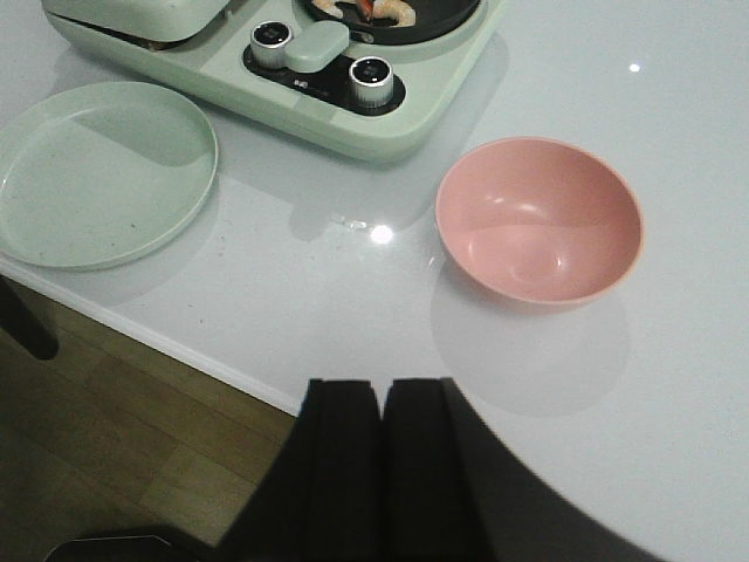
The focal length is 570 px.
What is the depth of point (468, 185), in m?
0.422
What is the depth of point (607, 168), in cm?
40.8
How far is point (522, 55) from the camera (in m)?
0.544
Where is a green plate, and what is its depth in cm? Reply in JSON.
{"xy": [108, 164], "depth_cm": 47.0}
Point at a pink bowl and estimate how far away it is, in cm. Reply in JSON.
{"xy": [540, 221], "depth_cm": 43.0}
